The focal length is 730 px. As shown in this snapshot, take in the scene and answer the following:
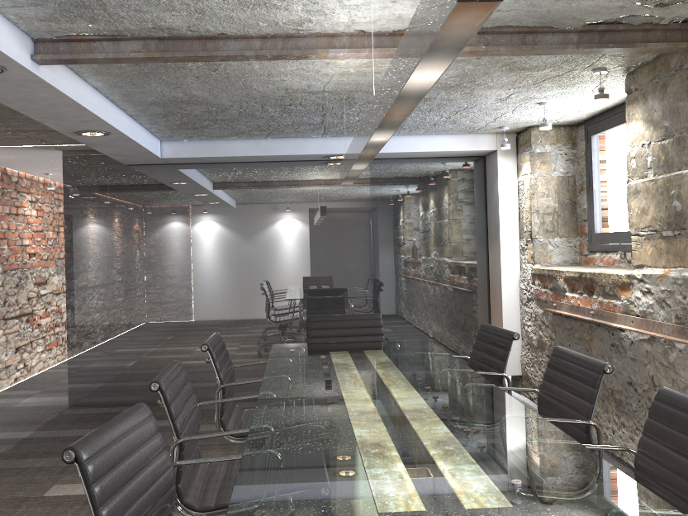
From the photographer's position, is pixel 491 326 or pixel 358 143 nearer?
pixel 358 143

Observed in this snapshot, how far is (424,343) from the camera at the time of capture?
13.5 feet

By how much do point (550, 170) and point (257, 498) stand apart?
14.9 ft

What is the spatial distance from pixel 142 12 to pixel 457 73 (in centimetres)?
176

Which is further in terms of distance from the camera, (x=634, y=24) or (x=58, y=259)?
(x=58, y=259)

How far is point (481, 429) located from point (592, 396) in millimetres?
557

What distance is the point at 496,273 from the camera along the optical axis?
6.06 m

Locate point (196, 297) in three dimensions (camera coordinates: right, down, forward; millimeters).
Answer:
(-1246, 335, 6183)

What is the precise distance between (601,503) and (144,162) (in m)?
5.10

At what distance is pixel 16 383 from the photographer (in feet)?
16.5

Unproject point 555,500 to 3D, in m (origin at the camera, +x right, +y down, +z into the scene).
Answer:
(0.44, 0.51, 1.56)

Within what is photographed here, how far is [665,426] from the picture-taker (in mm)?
1999

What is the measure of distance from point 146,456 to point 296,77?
238cm

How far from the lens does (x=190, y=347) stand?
20.3ft

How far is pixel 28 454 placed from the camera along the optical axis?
183 inches

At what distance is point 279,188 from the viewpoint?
6.22 m

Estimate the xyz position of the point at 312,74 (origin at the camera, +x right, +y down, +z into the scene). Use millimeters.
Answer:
(-161, -941, 3734)

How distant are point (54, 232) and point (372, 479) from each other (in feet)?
15.8

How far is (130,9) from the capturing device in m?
2.64

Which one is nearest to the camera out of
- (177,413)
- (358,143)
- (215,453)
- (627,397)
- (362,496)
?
(362,496)

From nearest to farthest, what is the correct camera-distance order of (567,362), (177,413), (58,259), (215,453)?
(177,413) → (567,362) → (215,453) → (58,259)

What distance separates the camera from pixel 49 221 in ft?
18.8

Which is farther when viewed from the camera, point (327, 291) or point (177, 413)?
point (327, 291)
